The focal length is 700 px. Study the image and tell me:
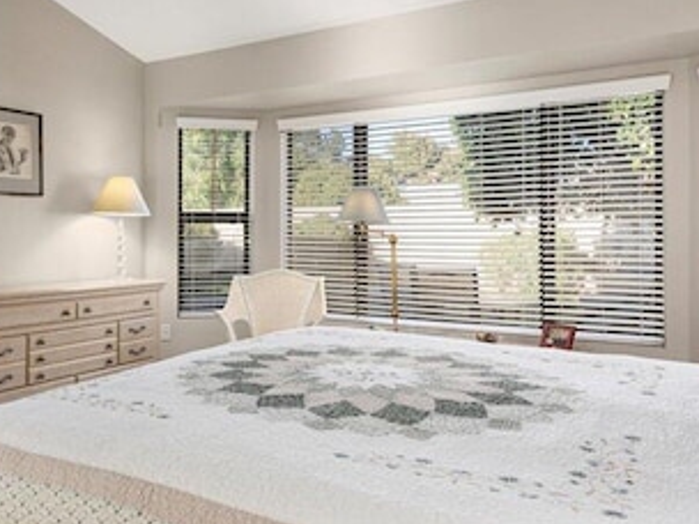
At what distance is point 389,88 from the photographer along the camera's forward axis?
4593 millimetres

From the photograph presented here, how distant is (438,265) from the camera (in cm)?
483

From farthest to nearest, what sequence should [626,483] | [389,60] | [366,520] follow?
[389,60] → [626,483] → [366,520]

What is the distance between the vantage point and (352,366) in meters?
2.23

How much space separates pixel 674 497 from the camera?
127 centimetres

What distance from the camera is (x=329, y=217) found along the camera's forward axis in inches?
205

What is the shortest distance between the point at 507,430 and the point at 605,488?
0.33 metres

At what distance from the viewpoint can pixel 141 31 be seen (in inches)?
182

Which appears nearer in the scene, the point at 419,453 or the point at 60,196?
the point at 419,453

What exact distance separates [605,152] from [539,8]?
3.21 feet

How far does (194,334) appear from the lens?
5218 mm

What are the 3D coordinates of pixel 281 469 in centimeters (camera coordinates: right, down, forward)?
(-13, 37, 128)

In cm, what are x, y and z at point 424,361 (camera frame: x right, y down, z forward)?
(22, 32, 237)

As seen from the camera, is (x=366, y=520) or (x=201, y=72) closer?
(x=366, y=520)

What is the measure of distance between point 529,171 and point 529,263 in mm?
567

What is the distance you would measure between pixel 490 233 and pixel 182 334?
91.5 inches

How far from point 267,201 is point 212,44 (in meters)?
1.26

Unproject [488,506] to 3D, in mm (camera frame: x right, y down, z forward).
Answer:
(206, 379, 1178)

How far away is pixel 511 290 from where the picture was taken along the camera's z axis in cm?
463

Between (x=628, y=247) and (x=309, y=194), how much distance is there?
83.7 inches

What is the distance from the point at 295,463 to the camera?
1317 millimetres

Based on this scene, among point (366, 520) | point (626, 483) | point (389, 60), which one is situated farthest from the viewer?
point (389, 60)

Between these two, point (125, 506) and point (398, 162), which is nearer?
point (125, 506)
